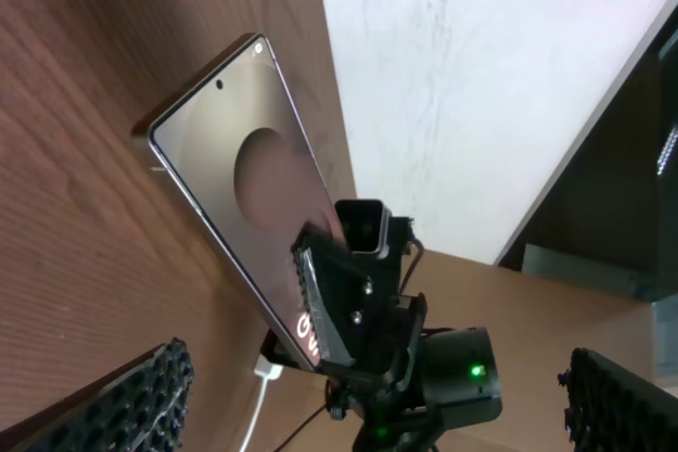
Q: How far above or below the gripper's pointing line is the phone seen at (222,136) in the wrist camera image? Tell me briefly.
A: Roughly 1.4 inches up.
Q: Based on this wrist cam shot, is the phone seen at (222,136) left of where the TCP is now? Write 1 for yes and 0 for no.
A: 1
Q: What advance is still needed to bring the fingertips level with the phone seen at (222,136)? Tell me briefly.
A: About 3.1 inches along the axis.
